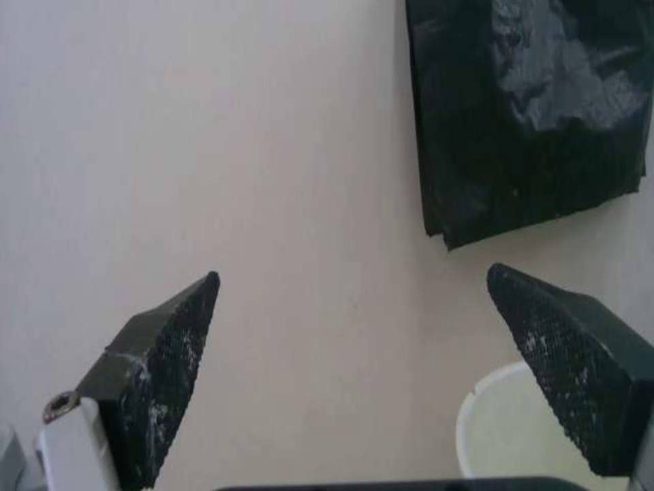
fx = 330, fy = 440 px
If I drew a straight line from point (406,457) to the trash bin at (470,409), how long would it be?
[A] 9.9cm [B] 22.7cm [C] 15.0cm
Answer: B
point (409,94) or the trash bin at (470,409) nearer to camera
[A] point (409,94) [B] the trash bin at (470,409)
Answer: B
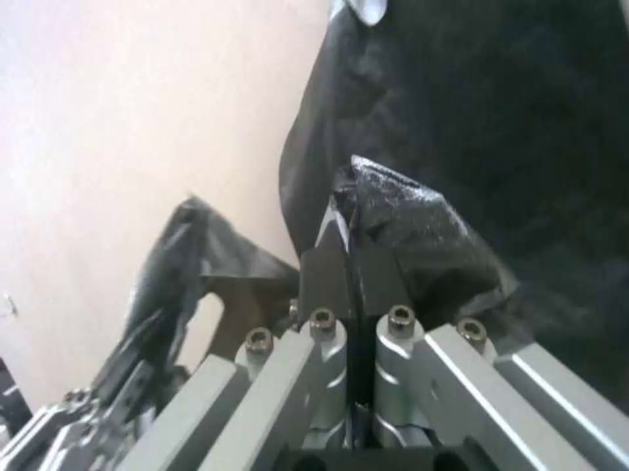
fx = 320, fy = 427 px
If I drew a straight line from point (298,92) to point (278,135), how long would it be?
[A] 4.1cm [B] 1.0cm [C] 0.5cm [D] 2.1cm
Answer: A
